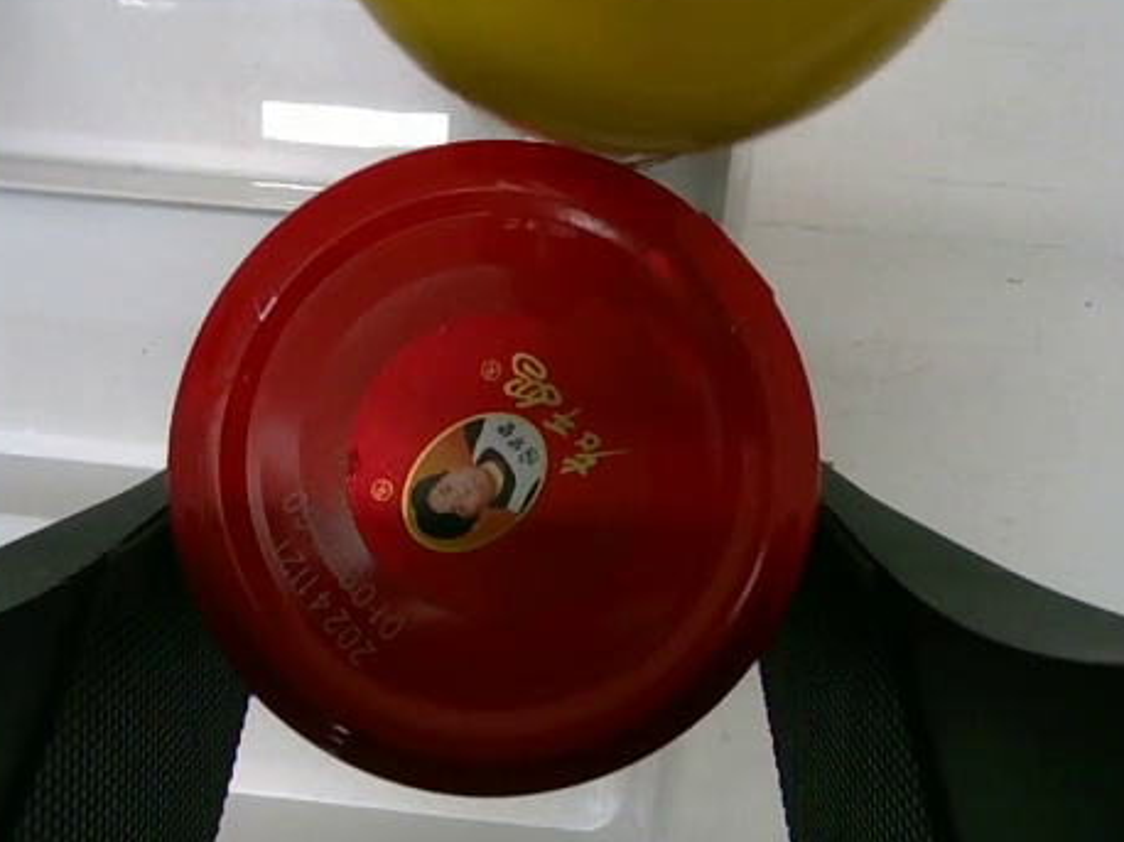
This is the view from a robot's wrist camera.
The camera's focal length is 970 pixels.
Input: will need to grip the red-lidded jar at column 492, row 462, how wide is it
(Unit: inches)
Output: I'd put it at 3 inches.
